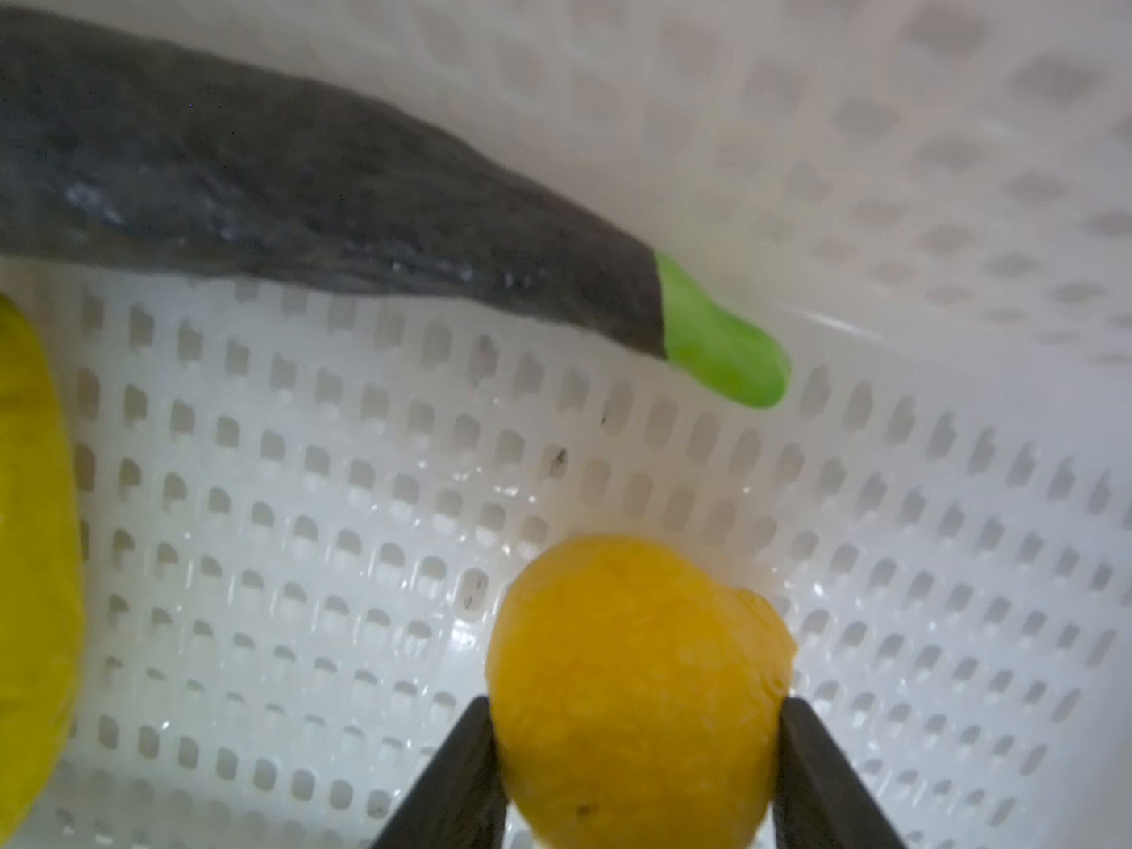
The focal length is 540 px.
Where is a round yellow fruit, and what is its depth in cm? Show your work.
Location: (638, 667)
Opposite edges: (490, 697), (775, 743)
Apparent size = √((775 - 490)² + (743 - 697)²) = 289 px
Actual size ≈ 4.5 cm
Depth = focal length · actual size / apparent size = 540 · 4.5 / 289 = 8.4 cm
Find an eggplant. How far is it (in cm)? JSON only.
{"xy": [64, 139], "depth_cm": 6.8}
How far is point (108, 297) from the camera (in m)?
0.106
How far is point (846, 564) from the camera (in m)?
0.120
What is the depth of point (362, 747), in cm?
13.3
